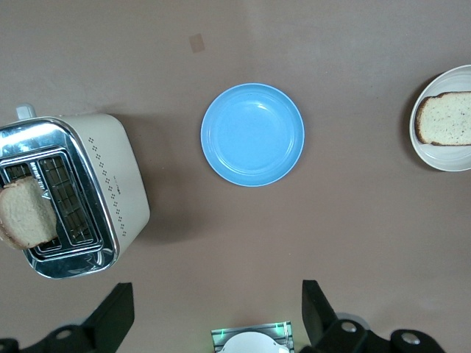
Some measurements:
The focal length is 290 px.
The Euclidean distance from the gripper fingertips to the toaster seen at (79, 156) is 33.4 centimeters.
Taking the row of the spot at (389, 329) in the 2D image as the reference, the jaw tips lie above it.
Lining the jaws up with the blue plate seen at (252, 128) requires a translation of 3.9 centimeters right and 12.7 centimeters up.
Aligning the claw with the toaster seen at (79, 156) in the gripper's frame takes 21.5 centimeters left and 7.4 centimeters up.
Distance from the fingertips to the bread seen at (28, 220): 38.1 centimeters.
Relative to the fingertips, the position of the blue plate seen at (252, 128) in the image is higher.
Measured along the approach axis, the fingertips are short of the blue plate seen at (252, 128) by 40.4 centimeters.
